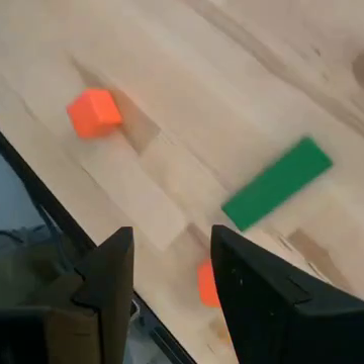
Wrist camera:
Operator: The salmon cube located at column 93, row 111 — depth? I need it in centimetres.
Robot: 26.6 cm.
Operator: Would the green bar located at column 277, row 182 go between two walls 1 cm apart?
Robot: No.
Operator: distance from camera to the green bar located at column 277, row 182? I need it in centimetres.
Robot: 22.7 cm.
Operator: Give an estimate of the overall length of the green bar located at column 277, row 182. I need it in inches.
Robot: 3.1 in.
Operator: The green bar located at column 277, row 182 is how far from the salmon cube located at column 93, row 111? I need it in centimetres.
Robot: 15.0 cm.
